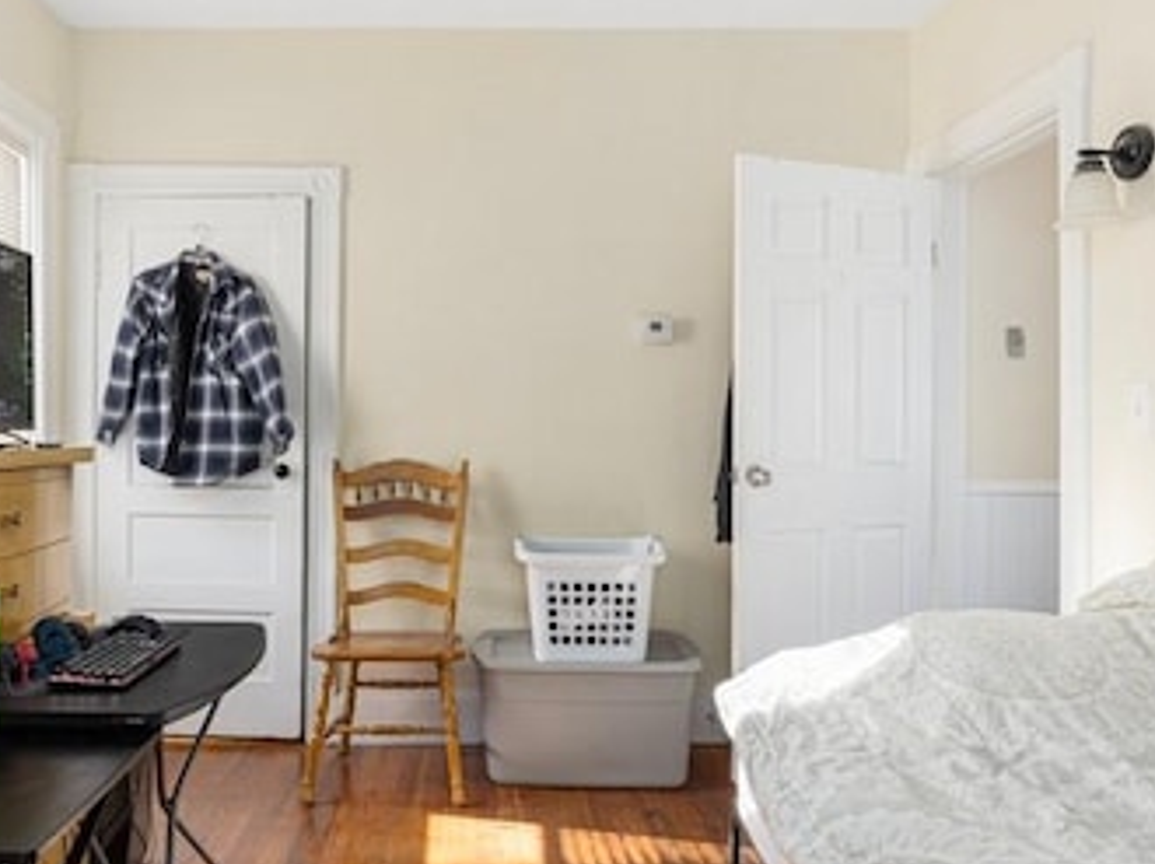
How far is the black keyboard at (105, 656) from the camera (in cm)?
178.8
